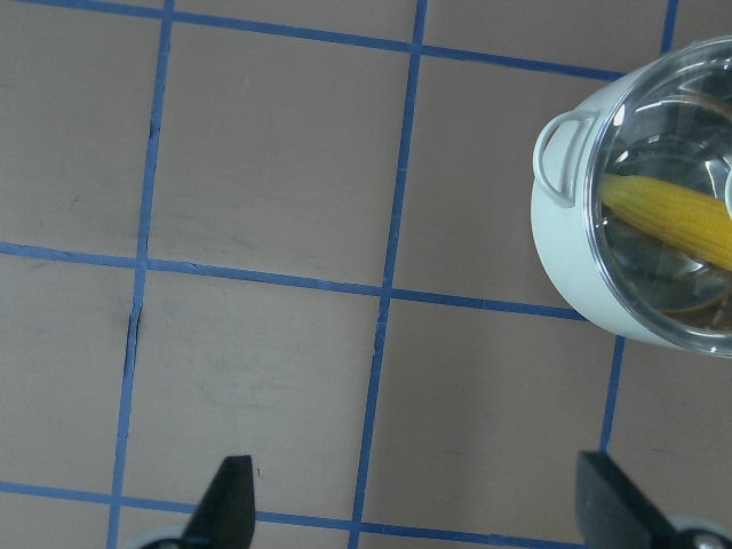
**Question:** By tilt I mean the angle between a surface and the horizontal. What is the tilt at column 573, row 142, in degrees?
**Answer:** 68

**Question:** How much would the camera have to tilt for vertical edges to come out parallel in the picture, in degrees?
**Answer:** 87

